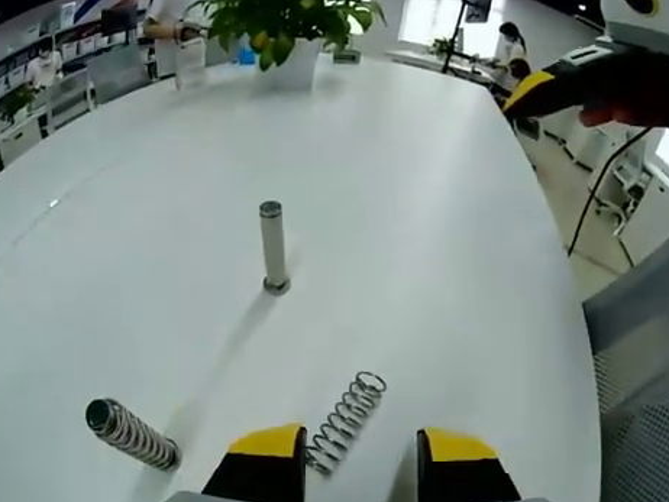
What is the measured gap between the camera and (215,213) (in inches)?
9.52

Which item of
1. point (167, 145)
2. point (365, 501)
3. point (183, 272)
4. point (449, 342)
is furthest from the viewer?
point (167, 145)

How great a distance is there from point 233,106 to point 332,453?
1.874ft

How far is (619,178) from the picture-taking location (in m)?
1.840

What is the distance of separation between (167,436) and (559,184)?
3.430 m

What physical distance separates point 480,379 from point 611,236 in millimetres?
2903

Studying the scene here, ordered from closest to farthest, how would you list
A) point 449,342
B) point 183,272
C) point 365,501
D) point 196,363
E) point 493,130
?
point 365,501, point 196,363, point 449,342, point 183,272, point 493,130

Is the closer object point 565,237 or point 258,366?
point 258,366

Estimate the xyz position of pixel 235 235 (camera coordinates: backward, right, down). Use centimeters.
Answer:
(-22.2, -7.5, -1.3)

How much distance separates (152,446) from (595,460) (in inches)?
9.05

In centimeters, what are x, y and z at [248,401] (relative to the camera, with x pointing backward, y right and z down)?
(-12.9, -4.3, 7.0)

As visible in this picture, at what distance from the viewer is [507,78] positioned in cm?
231.8

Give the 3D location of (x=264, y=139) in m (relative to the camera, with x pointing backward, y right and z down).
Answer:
(-0.372, -0.092, -0.145)

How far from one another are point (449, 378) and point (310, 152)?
0.929 feet

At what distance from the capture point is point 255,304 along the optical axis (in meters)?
0.175

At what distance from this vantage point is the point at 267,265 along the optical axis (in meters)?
0.172

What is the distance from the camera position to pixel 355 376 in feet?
0.471

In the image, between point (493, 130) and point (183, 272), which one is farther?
point (493, 130)

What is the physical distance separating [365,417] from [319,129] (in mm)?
378

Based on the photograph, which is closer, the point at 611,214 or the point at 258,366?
the point at 258,366

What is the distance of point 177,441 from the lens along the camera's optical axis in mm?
109

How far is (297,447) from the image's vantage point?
0.083m

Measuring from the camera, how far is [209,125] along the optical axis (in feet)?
1.389
